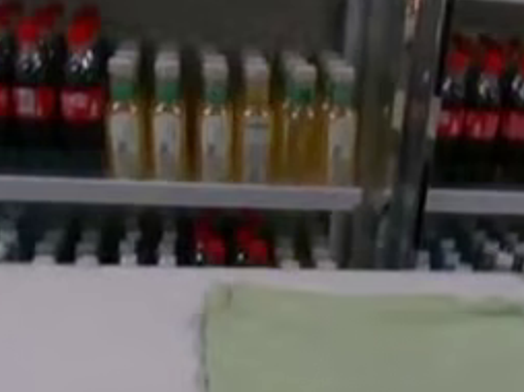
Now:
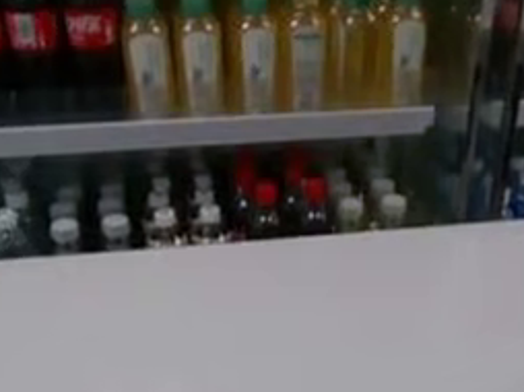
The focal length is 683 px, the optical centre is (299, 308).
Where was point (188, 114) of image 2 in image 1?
[154, 178]
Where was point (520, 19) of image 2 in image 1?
[427, 122]
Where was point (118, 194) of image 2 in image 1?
[95, 240]
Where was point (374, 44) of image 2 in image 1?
[315, 136]
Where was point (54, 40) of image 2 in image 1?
[50, 111]
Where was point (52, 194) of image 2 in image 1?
[39, 235]
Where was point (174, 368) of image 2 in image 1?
[58, 334]
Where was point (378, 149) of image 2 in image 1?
[330, 228]
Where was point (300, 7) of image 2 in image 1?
[252, 101]
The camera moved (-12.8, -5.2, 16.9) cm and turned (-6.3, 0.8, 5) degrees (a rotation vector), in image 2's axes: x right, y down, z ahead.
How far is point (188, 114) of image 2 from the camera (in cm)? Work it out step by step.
In image 1: (154, 178)
Lens distortion: small
Corrected for the turn = (154, 178) rotated by (6.3, -0.8, -5) degrees = (126, 112)
Parallax in x = 126 - 188 = -62 px
Pixels from centre = 126 - 299 = -173 px
Depth = (focal length * move right - pixels from centre * move ahead) / parallax = (683 * (-12.8) - (-173) * 16.9) / (-62) = (-8742.4 - (-2923.7)) / (-62) = -5818.7 / (-62) = 93.8 cm
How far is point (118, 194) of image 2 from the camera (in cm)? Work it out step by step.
In image 1: (95, 240)
Lens distortion: small
Corrected for the turn = (95, 240) rotated by (6.3, -0.8, -5) degrees = (73, 182)
Parallax in x = 73 - 118 = -45 px
Pixels from centre = 73 - 299 = -226 px
Depth = (focal length * move right - pixels from centre * move ahead) / parallax = (683 * (-12.8) - (-226) * 16.9) / (-45) = (-8742.4 - (-3819.4)) / (-45) = -4923 / (-45) = 109.4 cm
